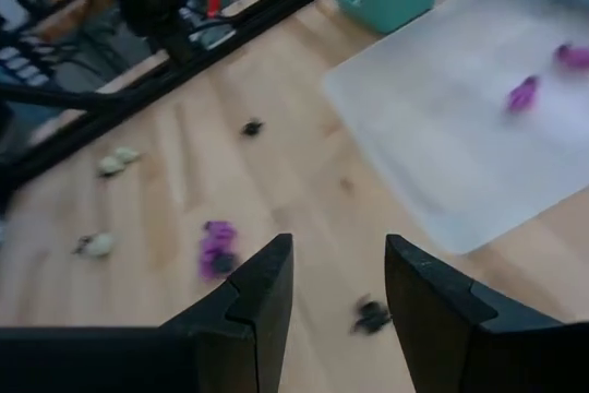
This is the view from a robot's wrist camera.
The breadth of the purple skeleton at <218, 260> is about 2.7 centimetres.
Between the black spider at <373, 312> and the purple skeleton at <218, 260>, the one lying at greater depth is the purple skeleton.
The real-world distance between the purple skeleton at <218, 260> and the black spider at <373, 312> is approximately 14.2 centimetres.
